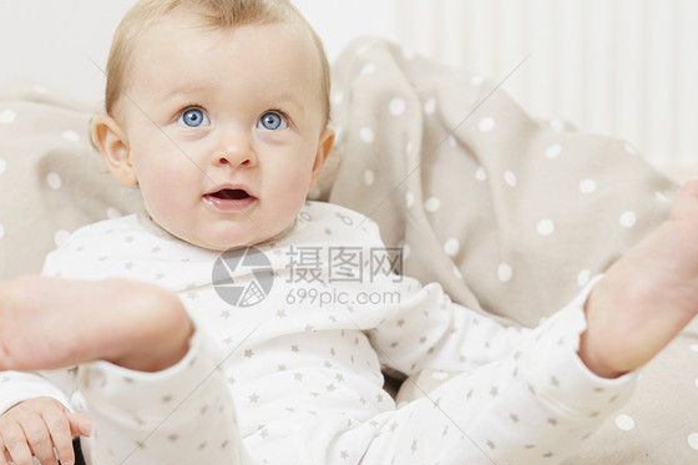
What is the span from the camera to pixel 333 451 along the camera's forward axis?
30.1 inches

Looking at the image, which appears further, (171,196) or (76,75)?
(76,75)

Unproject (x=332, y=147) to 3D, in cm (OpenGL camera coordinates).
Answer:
(-2, 8, -104)

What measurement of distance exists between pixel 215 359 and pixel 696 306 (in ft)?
0.90

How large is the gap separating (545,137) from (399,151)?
0.53ft

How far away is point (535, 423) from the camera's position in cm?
62

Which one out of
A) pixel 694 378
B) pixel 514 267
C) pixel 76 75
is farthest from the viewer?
pixel 76 75

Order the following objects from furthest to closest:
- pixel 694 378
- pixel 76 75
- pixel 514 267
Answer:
1. pixel 76 75
2. pixel 514 267
3. pixel 694 378

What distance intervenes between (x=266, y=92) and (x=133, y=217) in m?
0.20

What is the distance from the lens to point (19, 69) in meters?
1.69

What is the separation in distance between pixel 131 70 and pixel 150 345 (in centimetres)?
42

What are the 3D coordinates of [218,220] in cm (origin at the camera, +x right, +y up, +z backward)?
(-11, 1, -87)

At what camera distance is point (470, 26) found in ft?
6.24

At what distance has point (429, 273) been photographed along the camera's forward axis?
1087 mm

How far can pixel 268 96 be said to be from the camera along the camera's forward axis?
0.86 meters

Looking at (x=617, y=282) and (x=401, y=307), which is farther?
(x=401, y=307)

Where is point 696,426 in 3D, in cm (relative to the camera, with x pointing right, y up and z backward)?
(27, -15, -82)

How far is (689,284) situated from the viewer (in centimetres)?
60

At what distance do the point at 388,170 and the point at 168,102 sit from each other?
1.10 ft

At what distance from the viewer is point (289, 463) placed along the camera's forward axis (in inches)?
28.8

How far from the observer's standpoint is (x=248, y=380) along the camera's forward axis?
2.76ft

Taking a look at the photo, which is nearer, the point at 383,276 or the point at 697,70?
the point at 383,276

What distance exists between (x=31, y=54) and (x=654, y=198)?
1.08 meters
